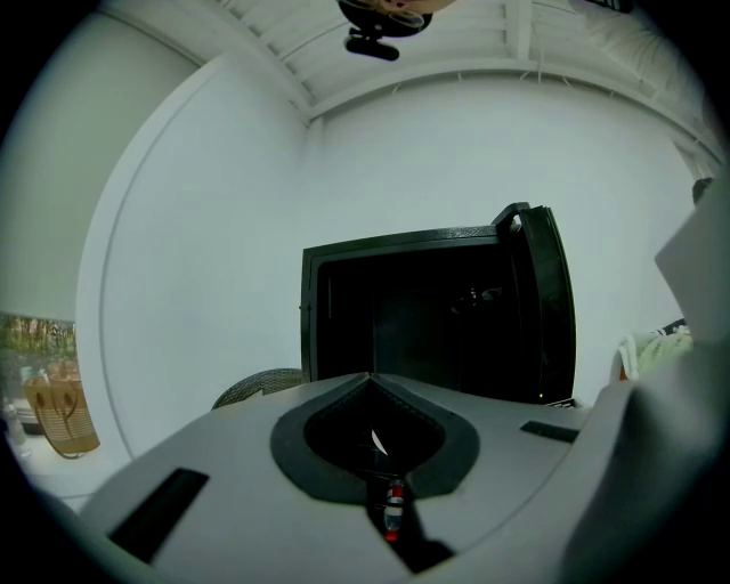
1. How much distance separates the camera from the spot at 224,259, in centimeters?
~64.4 centimeters
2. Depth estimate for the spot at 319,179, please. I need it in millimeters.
~1061 millimeters
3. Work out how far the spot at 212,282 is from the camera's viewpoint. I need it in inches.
~23.3 inches
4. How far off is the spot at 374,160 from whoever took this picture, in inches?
~37.3 inches
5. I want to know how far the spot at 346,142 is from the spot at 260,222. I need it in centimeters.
~88.8 centimeters
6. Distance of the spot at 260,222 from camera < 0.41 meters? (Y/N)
N
